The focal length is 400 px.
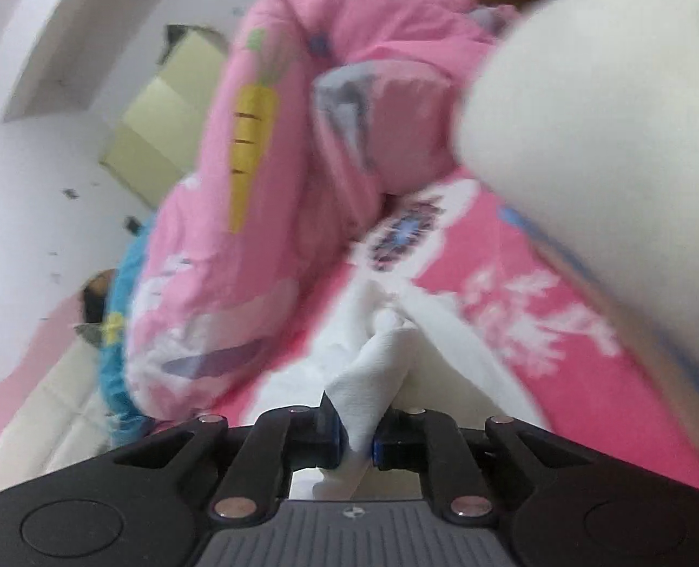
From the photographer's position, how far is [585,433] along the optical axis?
0.476 feet

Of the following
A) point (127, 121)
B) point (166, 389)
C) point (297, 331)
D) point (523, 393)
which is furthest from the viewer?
point (127, 121)

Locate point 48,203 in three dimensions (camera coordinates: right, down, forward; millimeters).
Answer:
(-1485, -405, 1552)

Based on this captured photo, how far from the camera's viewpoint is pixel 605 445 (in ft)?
0.44

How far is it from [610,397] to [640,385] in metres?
0.02

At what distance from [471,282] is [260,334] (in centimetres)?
38.1

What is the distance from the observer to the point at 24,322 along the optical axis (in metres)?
1.15

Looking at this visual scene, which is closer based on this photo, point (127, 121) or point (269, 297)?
point (269, 297)

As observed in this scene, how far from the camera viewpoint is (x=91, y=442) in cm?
105.2

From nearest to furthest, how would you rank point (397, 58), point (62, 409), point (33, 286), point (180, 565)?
point (180, 565)
point (397, 58)
point (62, 409)
point (33, 286)

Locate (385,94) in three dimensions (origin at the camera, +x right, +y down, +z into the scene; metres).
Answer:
(0.045, -0.240, 0.470)

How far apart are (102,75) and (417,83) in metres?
2.70

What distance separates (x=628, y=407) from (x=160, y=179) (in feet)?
8.04

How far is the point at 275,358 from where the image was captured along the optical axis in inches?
23.33

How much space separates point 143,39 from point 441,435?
9.476 ft

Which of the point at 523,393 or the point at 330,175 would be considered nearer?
the point at 523,393

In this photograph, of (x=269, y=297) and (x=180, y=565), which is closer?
(x=180, y=565)

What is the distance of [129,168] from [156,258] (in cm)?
169.0

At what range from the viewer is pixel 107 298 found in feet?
4.18

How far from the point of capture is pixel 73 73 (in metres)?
2.07

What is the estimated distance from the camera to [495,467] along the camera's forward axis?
0.246 ft

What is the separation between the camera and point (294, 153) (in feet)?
1.91

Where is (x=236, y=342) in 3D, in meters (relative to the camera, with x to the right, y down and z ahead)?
(-0.170, 0.088, 0.587)
